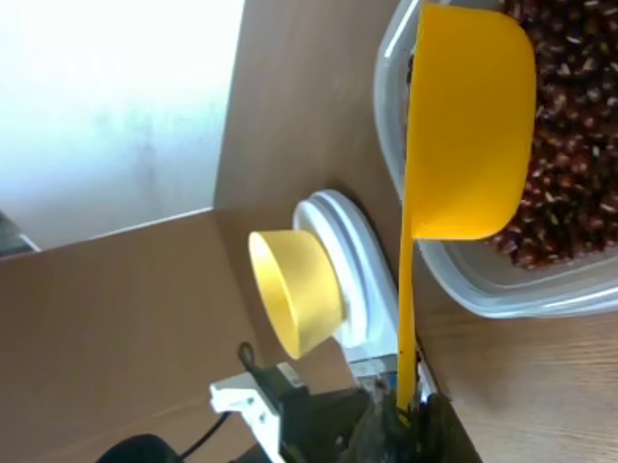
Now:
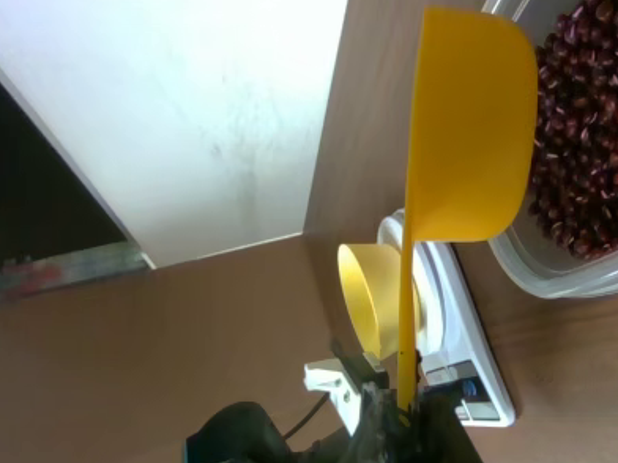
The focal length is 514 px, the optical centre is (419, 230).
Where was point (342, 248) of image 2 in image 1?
[254, 236]
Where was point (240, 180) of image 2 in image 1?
[136, 152]
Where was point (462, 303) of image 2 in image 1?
[388, 294]
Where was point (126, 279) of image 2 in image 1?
[4, 263]
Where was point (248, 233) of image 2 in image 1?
[150, 210]
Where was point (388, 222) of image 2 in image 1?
[305, 207]
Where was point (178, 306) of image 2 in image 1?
[72, 292]
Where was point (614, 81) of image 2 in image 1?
[563, 70]
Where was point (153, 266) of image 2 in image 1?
[37, 248]
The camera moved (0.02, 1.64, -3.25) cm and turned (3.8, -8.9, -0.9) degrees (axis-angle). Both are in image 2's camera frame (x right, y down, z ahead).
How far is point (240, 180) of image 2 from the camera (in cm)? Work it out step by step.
Match in image 1: (136, 152)
Lens distortion: small
Without the rotation = (136, 152) rotated by (-3.8, 8.9, 0.9) degrees = (235, 187)
Shift in y = 187 - 180 = 7 px, too small to triangulate
Depth ≈ 93.6 cm
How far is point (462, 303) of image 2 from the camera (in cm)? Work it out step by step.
Match in image 1: (388, 294)
Lens distortion: small
Without the rotation = (388, 294) rotated by (-3.8, 8.9, 0.9) degrees = (467, 329)
Shift in y = 329 - 303 = 26 px
Pixels from centre = 329 - 230 = 99 px
Depth = (focal length * move down - pixels from centre * move ahead) / shift = (514 * 1.64 - 99 * (-3.25)) / 26 = (842.96 - (-321.75)) / 26 = 1164.71 / 26 = 44.8 cm
